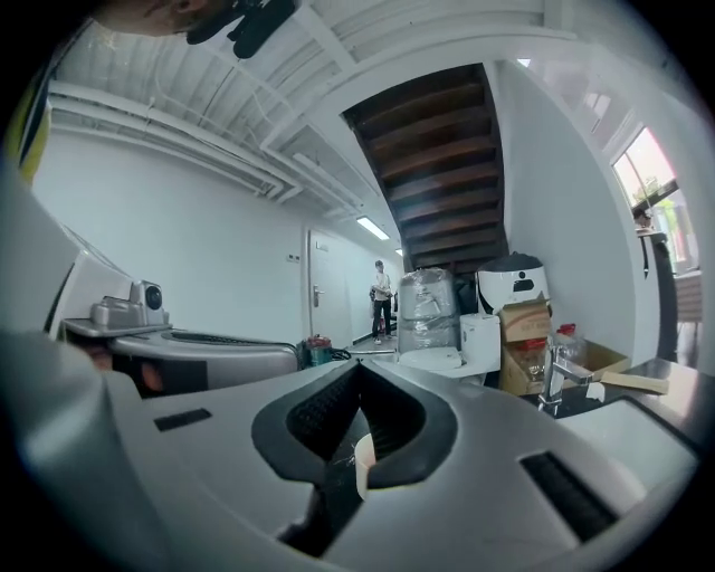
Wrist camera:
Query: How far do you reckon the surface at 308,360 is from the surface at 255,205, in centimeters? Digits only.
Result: 210.9
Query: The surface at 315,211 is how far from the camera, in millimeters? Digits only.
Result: 2761
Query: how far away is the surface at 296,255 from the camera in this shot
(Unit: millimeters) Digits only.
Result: 2380
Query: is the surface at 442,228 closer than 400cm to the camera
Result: Yes.
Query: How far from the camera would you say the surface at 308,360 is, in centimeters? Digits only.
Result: 200.5
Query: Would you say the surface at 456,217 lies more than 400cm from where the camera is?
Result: No.
